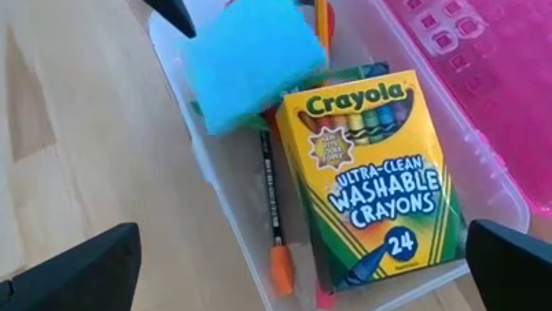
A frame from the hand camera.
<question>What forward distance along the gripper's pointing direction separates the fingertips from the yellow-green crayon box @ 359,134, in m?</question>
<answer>0.11m</answer>
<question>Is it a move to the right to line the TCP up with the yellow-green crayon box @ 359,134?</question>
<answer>Yes</answer>
